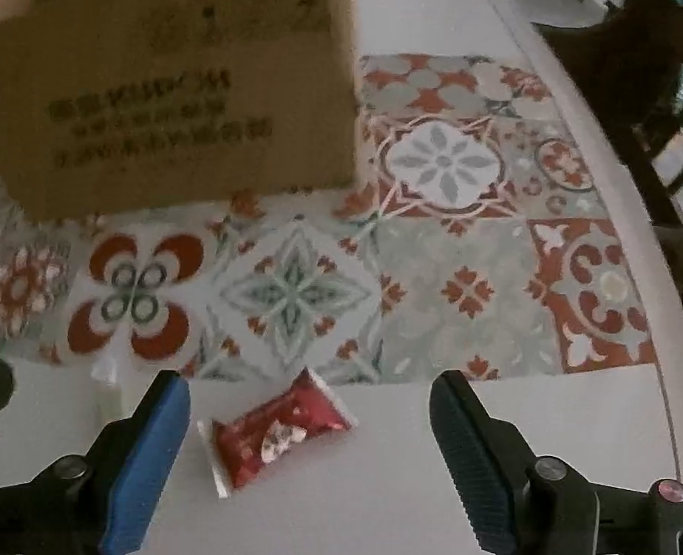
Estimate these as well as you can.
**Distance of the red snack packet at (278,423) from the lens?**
177 mm

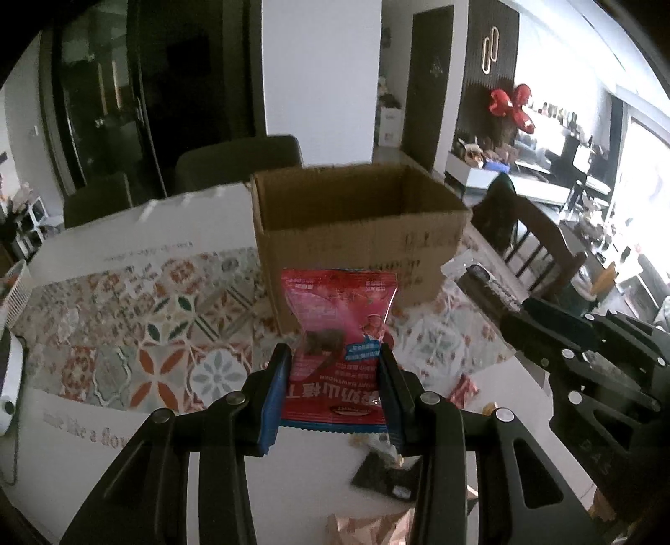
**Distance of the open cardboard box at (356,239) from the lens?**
227 mm

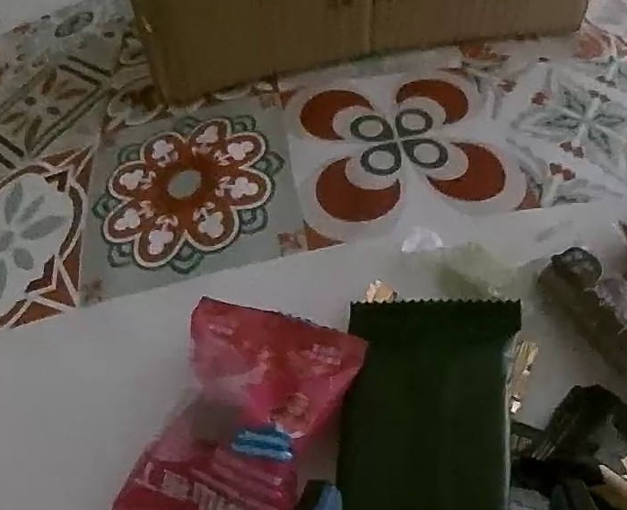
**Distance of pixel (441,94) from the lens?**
244 mm

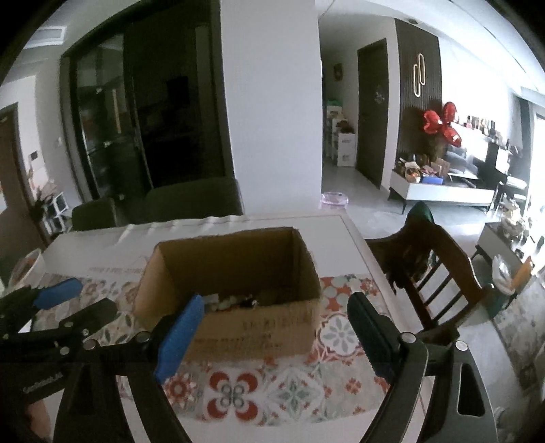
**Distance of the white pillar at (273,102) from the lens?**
1086 mm

